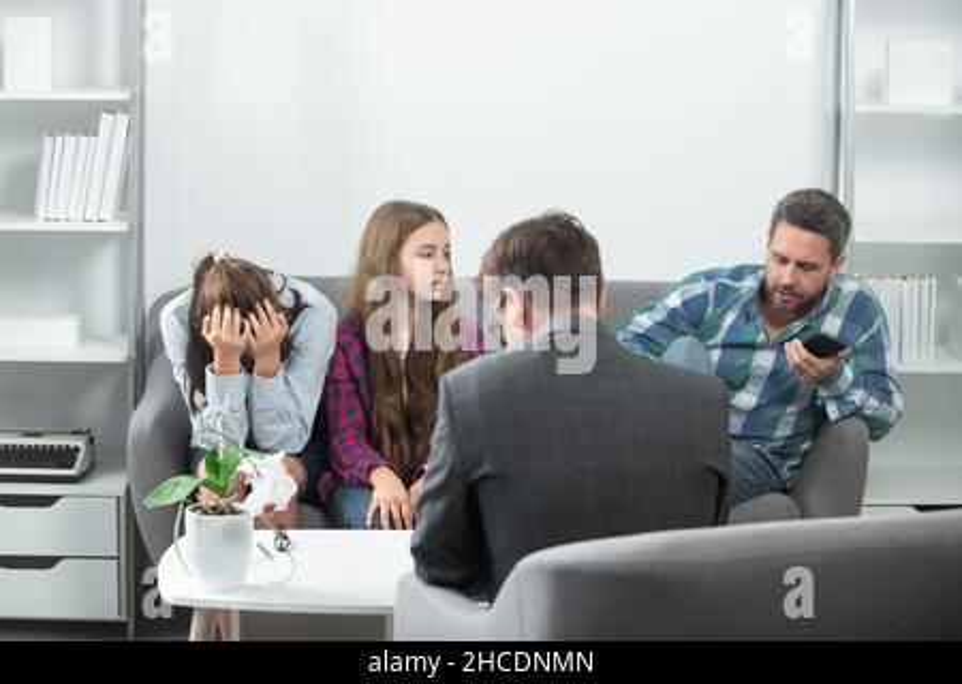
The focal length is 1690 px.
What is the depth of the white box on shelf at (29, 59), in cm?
462.9
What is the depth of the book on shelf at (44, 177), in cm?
460.9
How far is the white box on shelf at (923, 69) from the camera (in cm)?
475.4
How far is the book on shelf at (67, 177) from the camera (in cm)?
459.8
